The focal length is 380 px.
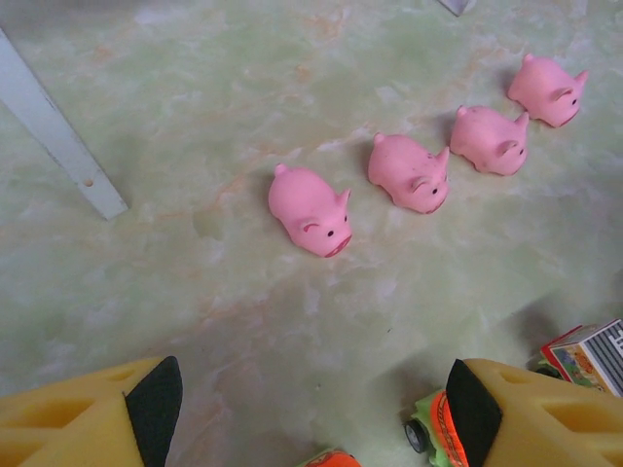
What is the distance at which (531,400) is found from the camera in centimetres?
6.8

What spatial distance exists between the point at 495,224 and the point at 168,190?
182 millimetres

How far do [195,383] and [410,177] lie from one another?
0.140 metres

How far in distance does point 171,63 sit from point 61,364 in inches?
6.99

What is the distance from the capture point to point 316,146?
0.223 m

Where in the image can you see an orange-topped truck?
[428,432]

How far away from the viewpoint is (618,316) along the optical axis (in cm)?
20.4

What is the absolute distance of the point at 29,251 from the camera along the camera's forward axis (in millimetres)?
178

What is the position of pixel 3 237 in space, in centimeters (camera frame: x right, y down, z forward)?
(-14.6, 0.2, 17.9)

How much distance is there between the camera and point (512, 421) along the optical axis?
0.218ft

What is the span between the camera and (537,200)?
228 mm

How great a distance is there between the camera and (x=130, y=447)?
0.070 metres

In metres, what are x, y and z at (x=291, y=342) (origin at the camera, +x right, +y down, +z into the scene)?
(-0.009, 0.051, 0.177)

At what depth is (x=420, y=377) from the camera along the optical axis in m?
0.178

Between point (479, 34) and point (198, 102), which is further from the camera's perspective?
point (479, 34)

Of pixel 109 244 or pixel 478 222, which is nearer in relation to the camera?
pixel 109 244

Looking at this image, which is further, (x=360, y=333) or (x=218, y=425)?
(x=360, y=333)

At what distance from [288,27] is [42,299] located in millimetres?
219
